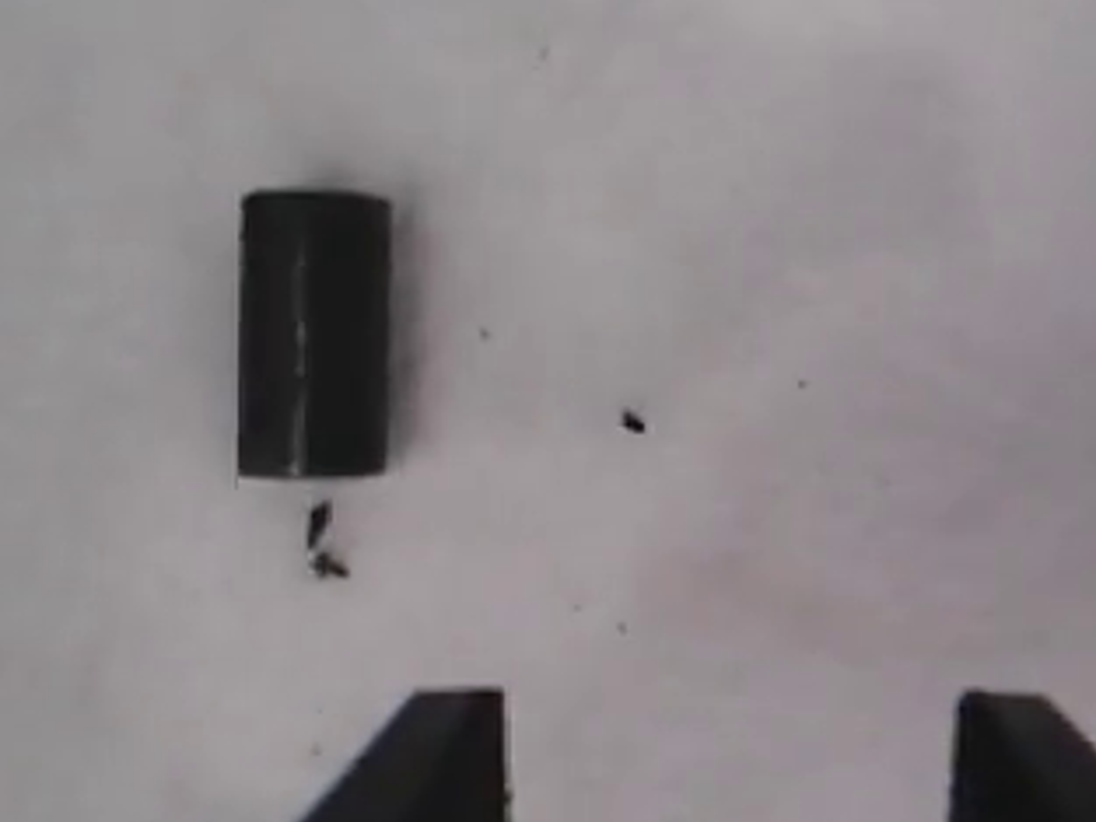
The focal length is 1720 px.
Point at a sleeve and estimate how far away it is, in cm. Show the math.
Position in the image: (313, 330)
Edges: (316, 190), (316, 477)
Size in the image = 477 - 190 = 287 px
Actual size ≈ 3.8 cm
Depth = focal length * actual size / size in the image = 1720 * 3.8 / 287 = 22.8 cm
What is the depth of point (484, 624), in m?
0.263
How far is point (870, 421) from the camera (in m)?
0.276
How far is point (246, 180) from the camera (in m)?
0.272
